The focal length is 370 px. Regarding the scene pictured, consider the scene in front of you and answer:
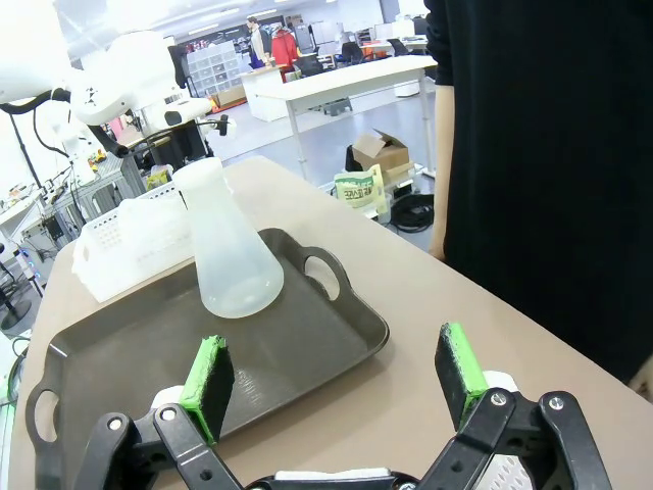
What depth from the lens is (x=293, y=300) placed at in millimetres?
416

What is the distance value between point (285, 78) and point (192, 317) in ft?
18.99

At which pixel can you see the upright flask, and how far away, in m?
(227, 246), 0.377 m

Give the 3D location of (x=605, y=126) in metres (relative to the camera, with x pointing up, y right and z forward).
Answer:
(0.114, 0.250, 0.251)

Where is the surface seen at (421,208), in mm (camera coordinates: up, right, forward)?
(270, 585, 2227)

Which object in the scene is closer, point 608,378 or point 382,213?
point 608,378

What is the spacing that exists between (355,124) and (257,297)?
426.9 centimetres

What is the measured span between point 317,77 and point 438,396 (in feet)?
7.49

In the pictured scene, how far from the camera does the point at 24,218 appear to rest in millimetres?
1967

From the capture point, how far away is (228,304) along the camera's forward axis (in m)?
0.40

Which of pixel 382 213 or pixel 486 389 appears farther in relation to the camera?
pixel 382 213

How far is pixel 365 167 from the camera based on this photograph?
2348mm

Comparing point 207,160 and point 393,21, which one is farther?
point 393,21

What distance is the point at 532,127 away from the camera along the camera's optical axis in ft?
1.05

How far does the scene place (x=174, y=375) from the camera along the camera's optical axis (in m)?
0.35

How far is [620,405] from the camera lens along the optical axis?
210mm

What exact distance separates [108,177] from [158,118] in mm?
1844

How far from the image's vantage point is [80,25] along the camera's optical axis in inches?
144.38
